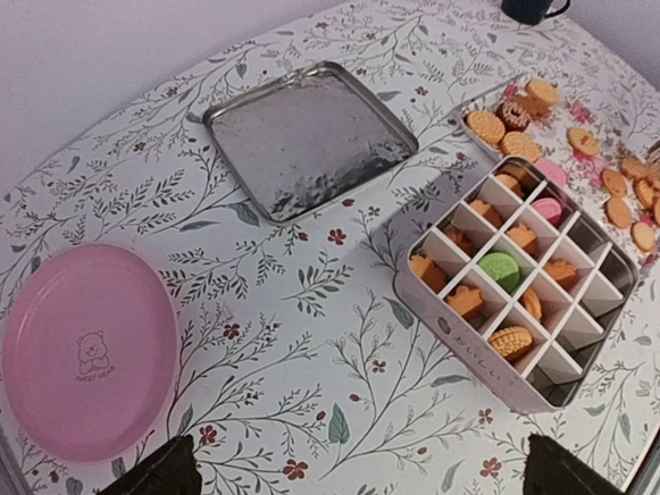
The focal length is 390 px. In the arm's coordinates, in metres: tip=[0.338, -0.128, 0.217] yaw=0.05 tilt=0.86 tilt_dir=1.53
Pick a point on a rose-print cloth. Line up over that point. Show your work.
Rose-print cloth: at (339, 428)
Spot straight below the gripper: (334, 438)
Offset right in the image ≈ 0.004 m
Offset up in the image ≈ 0.008 m
Image right, in the arm's axes = (cos(yaw), sin(yaw)) = (cos(0.05), sin(0.05)) = (0.999, 0.050)
Image up, in the arm's axes = (-sin(yaw), cos(yaw)) = (-0.050, 0.999)
Move = offset right × image right + offset up × image up = 0.004 × (0.999, 0.050) + 0.008 × (-0.050, 0.999) = (0.004, 0.008) m
New position = tip + move = (0.338, -0.128) + (0.004, 0.008) = (0.342, -0.120) m
Length of the move = √(0.004² + 0.008²) = 0.009 m
Lined up before moving (within 0.02 m)? 0.009 < 0.02, so yes
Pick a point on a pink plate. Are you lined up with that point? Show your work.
Pink plate: at (89, 343)
Spot straight below the gripper: (334, 438)
Offset right in the image ≈ -0.226 m
Offset up in the image ≈ 0.061 m
Image right, in the arm's axes = (cos(yaw), sin(yaw)) = (cos(0.05), sin(0.05)) = (0.999, 0.050)
Image up, in the arm's axes = (-sin(yaw), cos(yaw)) = (-0.050, 0.999)
Move = offset right × image right + offset up × image up = -0.226 × (0.999, 0.050) + 0.061 × (-0.050, 0.999) = (-0.229, 0.050) m
New position = tip + move = (0.338, -0.128) + (-0.229, 0.050) = (0.109, -0.078) m
Length of the move = √((-0.229)² + 0.050²) = 0.234 m
Lined up (within 0.02 m)? 0.234 ≥ 0.02, so no
